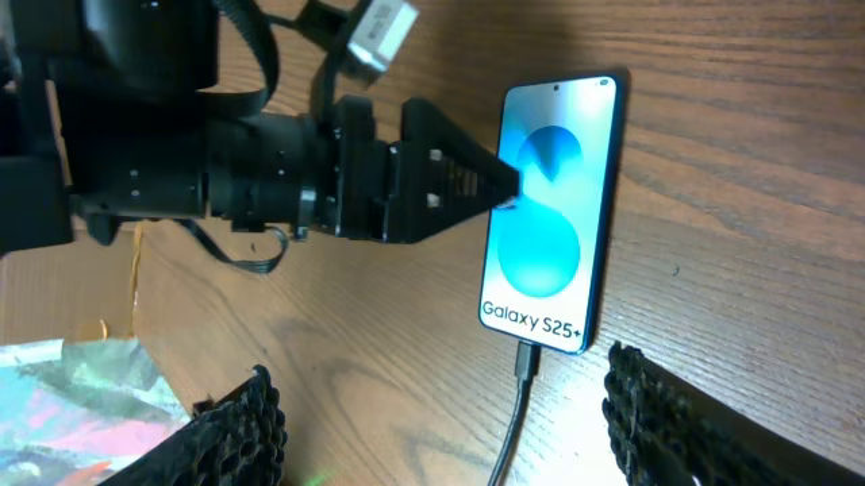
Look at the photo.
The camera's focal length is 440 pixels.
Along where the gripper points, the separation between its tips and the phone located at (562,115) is 0.187 m.
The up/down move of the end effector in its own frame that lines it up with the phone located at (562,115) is 0.033 m up.
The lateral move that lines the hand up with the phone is 0.076 m to the right.
